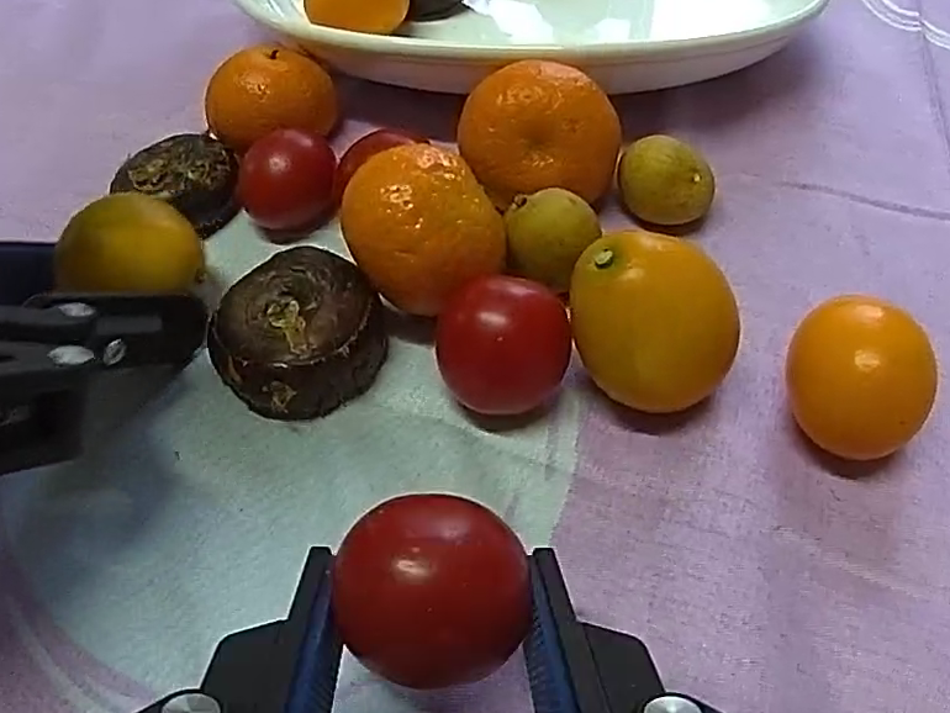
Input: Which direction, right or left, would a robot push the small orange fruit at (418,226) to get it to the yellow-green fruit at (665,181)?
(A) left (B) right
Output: B
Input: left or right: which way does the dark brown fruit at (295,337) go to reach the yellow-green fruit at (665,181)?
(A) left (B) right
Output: B
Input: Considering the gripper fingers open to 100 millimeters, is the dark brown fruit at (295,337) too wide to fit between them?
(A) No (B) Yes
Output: A
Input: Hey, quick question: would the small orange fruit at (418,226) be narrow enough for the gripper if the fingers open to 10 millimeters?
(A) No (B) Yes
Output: A
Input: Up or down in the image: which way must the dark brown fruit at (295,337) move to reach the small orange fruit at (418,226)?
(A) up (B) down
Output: A
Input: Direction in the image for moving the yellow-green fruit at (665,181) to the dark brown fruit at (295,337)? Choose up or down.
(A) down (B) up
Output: A
